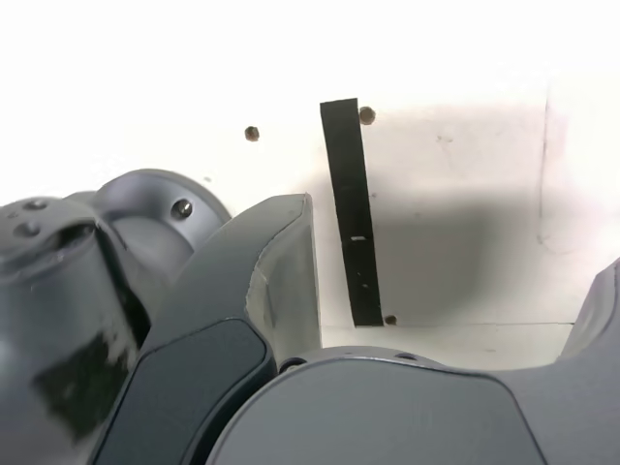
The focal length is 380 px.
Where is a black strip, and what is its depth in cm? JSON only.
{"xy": [339, 115], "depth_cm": 20.1}
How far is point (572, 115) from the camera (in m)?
0.183
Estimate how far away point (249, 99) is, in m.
0.204
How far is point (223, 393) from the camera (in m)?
0.062
